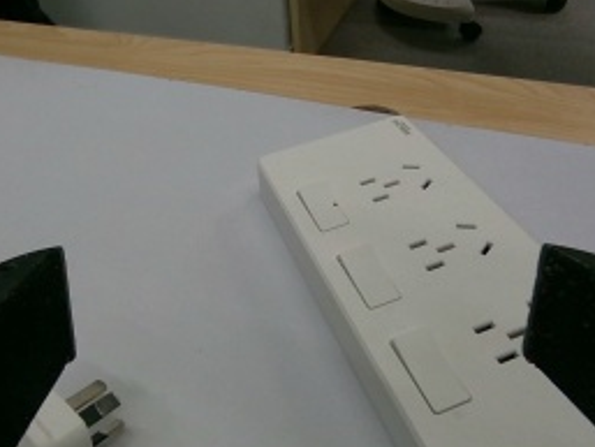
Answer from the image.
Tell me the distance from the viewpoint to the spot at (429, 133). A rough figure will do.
304 millimeters
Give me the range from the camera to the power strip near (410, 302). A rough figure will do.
192 millimeters
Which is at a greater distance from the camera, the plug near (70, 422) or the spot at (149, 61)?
The spot at (149, 61)
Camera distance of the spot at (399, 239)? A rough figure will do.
215 millimeters
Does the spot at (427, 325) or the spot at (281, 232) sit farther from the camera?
The spot at (281, 232)
